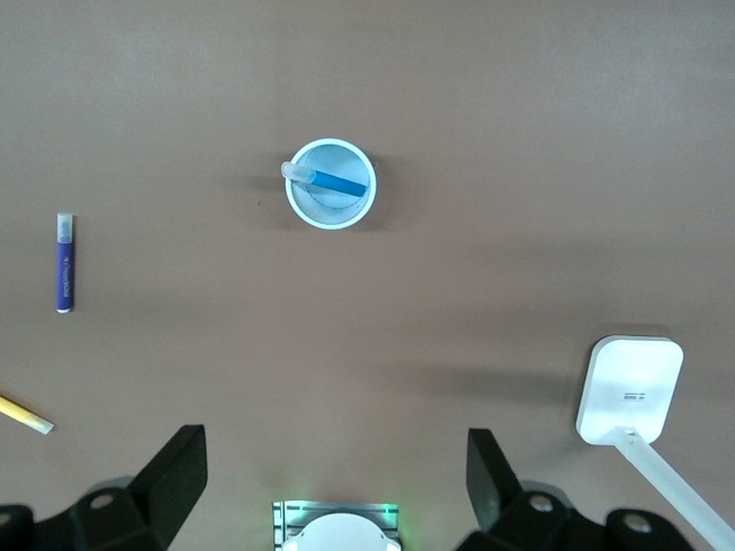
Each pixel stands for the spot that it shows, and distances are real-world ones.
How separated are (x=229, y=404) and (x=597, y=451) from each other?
21.54 inches

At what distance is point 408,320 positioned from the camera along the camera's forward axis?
1.943ft

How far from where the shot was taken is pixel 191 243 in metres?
0.56

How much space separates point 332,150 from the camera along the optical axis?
1.663 feet

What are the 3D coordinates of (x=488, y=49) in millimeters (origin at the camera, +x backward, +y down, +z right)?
(-492, -254, 132)

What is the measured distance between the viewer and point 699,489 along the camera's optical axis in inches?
26.67

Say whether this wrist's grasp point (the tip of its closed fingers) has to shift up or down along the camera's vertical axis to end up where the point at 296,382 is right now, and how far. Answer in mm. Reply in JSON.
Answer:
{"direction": "down", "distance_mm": 88}

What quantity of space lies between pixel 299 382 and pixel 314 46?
426 millimetres

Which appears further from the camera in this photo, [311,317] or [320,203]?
[311,317]

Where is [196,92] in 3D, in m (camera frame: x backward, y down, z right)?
(-0.505, -0.212, -0.198)

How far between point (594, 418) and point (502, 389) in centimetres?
13.3

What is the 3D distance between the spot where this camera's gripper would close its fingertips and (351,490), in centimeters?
58.1

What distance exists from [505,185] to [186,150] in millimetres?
384

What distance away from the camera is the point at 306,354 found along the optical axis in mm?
607

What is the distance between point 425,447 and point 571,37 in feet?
1.84

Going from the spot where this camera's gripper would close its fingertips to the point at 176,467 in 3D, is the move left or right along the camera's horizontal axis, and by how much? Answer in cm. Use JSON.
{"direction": "left", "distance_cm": 4.5}

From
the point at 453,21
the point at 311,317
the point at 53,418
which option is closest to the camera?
the point at 453,21

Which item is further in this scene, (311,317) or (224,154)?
(311,317)

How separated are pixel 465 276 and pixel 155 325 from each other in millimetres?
417

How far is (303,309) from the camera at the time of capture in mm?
587

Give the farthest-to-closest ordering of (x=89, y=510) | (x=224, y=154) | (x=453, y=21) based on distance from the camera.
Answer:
1. (x=224, y=154)
2. (x=453, y=21)
3. (x=89, y=510)

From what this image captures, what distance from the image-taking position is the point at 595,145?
523 mm

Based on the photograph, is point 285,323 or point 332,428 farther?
point 332,428

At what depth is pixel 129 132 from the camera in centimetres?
51.8

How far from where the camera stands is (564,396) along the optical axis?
2.062 feet

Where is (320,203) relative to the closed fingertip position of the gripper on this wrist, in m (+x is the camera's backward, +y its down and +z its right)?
(-0.376, -0.149, -0.049)

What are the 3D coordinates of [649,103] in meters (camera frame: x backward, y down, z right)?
(-0.509, -0.201, 0.323)
